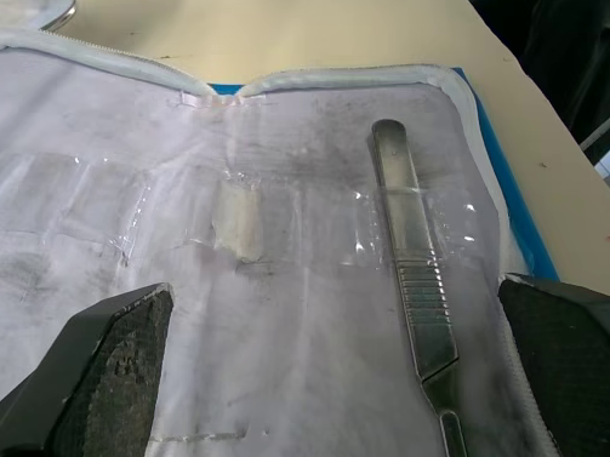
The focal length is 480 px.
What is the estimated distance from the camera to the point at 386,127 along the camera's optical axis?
13.7cm

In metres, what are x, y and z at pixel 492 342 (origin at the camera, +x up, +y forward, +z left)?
(-0.022, 0.093, -0.037)

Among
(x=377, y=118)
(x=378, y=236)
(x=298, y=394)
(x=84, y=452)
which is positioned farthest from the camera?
(x=377, y=118)

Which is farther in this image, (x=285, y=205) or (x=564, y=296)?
(x=285, y=205)

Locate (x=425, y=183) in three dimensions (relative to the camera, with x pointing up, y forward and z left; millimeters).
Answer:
(12, 124, -31)

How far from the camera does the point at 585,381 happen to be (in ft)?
0.236

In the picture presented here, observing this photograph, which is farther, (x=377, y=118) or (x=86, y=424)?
(x=377, y=118)

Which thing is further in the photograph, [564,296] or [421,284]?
[421,284]

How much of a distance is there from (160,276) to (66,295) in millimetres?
21

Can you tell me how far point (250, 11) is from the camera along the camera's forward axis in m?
0.224

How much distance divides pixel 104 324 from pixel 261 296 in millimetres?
37

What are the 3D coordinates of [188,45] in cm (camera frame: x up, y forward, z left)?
(7.6, 19.8, 4.8)

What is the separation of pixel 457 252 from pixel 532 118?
0.063 meters

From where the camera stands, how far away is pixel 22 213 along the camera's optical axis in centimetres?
11.5

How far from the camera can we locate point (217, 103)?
0.498 feet

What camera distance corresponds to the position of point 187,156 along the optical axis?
0.131 metres

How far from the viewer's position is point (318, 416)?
0.084 metres

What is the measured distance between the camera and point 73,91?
0.153m

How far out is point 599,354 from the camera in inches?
2.71

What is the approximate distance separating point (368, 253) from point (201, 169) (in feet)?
0.166

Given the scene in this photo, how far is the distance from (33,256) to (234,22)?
14.9 centimetres

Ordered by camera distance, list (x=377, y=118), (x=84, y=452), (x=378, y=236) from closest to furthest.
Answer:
(x=84, y=452), (x=378, y=236), (x=377, y=118)
